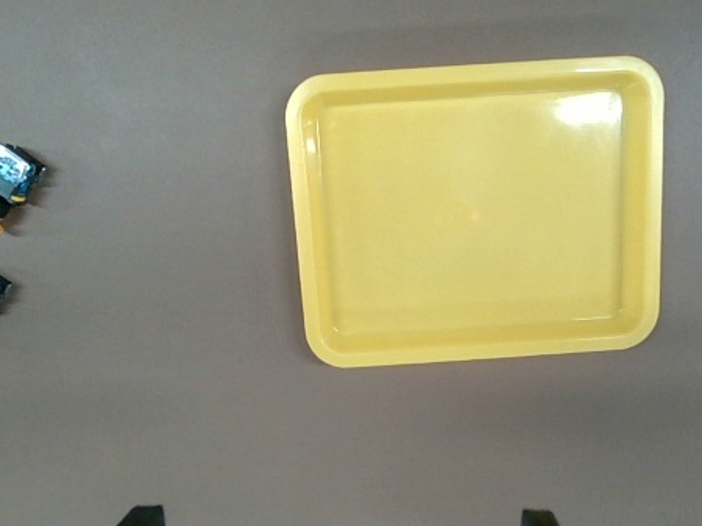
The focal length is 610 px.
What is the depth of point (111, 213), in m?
0.57
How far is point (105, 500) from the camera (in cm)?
62.4
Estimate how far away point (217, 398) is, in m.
0.60
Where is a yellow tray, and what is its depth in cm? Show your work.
Location: (479, 206)
Endpoints: (295, 224), (662, 200)
Size in the image = √((662 − 295)² + (224 − 200)²) = 368 px
Physical size ≈ 33.4 cm
Distance = focal length × physical size ÷ size in the image = 610 × 33.4 ÷ 368 = 55.4 cm
